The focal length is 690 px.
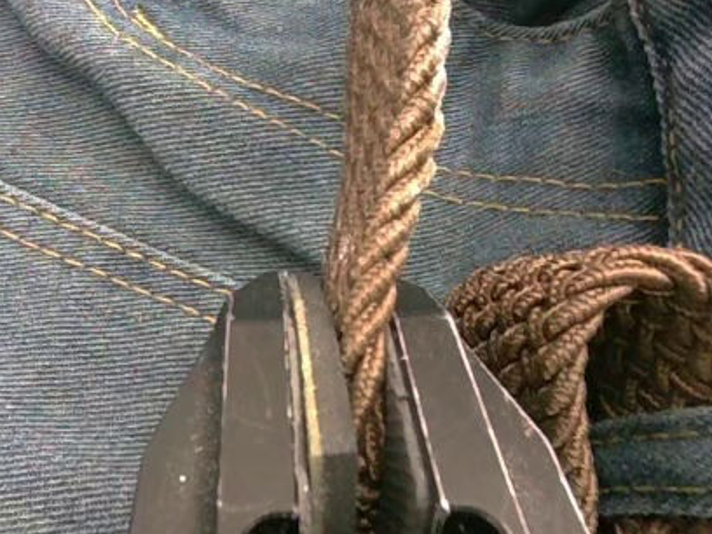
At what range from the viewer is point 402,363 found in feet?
0.230

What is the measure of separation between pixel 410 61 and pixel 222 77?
0.055 meters

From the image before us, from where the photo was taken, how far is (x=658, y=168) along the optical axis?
110 millimetres

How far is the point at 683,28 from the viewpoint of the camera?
10.8cm

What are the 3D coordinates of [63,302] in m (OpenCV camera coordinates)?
(-0.044, 0.005, 0.100)

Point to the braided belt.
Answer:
(400,126)

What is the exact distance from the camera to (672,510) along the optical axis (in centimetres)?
7.8

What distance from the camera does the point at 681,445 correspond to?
0.262 feet

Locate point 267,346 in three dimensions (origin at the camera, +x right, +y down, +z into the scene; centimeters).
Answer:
(-0.9, 0.8, 7.0)

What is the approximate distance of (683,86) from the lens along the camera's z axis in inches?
4.21

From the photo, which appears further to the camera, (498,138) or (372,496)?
(498,138)

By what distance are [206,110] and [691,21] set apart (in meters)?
0.077

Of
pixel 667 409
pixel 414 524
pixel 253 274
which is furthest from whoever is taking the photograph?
pixel 253 274

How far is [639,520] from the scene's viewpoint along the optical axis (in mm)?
86

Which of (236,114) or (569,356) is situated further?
(236,114)

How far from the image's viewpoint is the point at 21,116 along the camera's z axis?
0.375 feet

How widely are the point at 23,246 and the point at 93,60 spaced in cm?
3.5

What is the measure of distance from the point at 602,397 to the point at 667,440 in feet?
0.040
